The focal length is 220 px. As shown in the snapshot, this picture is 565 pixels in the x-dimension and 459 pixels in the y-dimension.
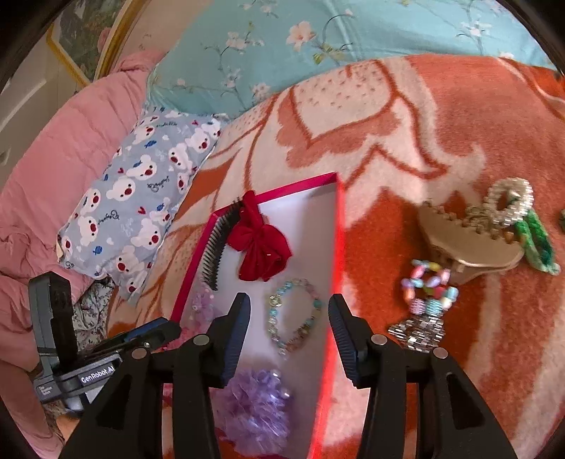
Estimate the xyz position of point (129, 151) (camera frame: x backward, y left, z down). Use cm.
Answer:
(-40.9, 39.6, -23.0)

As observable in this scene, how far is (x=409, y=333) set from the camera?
0.15 m

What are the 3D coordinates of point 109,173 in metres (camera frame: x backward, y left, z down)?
(-0.379, 0.428, -0.168)

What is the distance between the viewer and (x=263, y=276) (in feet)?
0.77

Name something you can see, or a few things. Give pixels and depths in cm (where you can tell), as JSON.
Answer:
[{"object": "box", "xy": [335, 254], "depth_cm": 17.7}, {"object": "silver bracelet", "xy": [417, 334]}, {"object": "teal floral quilt", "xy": [318, 42]}, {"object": "colourful bead bracelet", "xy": [429, 286]}, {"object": "bear-print pillow", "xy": [141, 191], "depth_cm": 40.5}, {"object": "pink quilt", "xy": [53, 159]}]

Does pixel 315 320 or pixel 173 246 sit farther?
pixel 173 246

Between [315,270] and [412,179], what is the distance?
0.516ft

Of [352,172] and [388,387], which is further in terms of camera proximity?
[352,172]

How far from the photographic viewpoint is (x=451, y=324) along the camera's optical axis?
127 millimetres

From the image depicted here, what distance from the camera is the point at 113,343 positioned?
16.7cm

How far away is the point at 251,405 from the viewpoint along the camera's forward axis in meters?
0.13

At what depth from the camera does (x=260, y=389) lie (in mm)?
141

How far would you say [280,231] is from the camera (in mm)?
249

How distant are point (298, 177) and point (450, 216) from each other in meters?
0.22

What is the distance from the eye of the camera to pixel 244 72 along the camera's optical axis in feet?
1.29

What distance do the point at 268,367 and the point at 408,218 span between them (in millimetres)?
201

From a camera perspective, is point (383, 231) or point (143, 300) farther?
point (143, 300)

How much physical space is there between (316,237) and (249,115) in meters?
0.40
